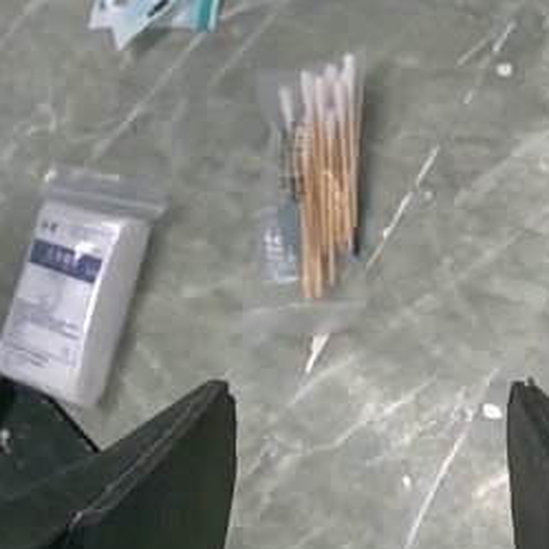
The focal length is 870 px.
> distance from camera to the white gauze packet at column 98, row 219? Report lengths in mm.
Estimated at 438 mm.
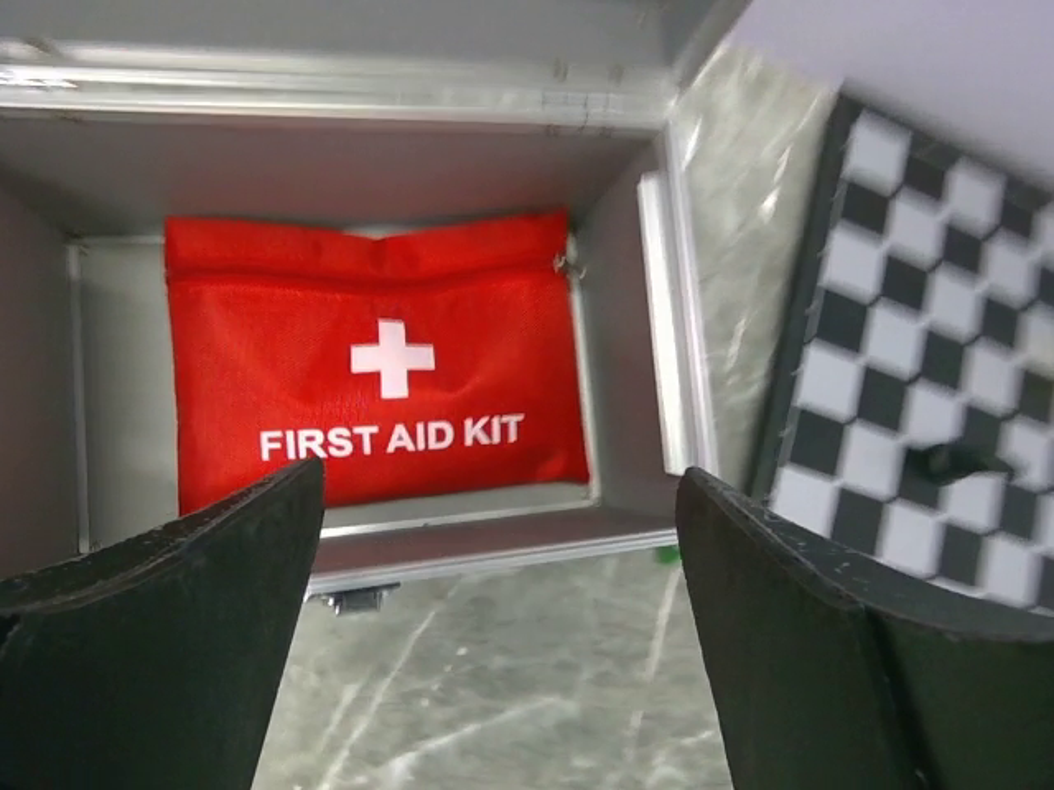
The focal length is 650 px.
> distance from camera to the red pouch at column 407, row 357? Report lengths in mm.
Estimated at 288 mm.
